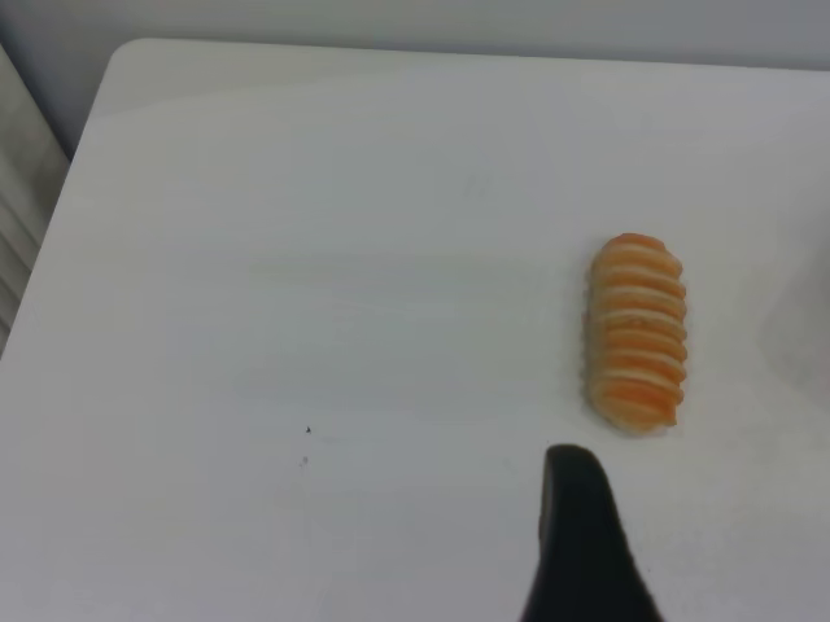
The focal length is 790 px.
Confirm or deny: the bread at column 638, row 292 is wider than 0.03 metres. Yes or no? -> yes
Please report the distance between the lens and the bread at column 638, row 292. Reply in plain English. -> The estimated depth of the bread at column 638, row 292 from the camera is 0.530 metres.
